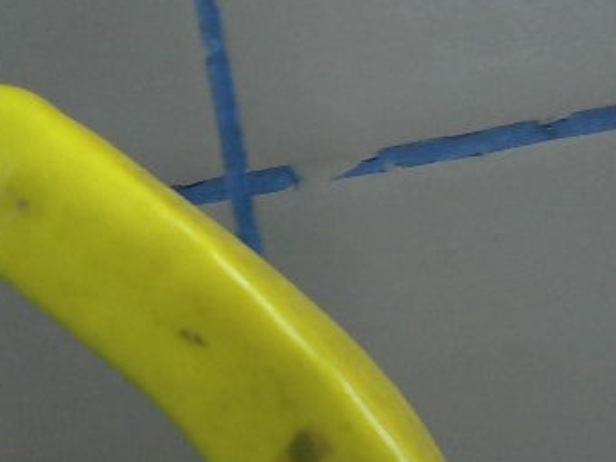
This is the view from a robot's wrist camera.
Operator: The spot at pixel (415, 218) is how far from the camera? Roughly is fine.
Robot: approximately 34 cm
Operator: camera to the spot at pixel (175, 405) distance pls
Roughly is fine.
Robot: approximately 13 cm
Operator: distance from camera to the spot at pixel (33, 399)? Roughly is fine.
Robot: approximately 34 cm
Operator: What's the distance between the spot at pixel (415, 218) and the spot at pixel (175, 405)? Roughly is fine.
Robot: approximately 21 cm
Operator: is the spot at pixel (212, 204) closer than 62 cm to the camera
True or false?
Robot: true
Operator: camera to the spot at pixel (449, 256) distance pls
Roughly is fine.
Robot: approximately 33 cm
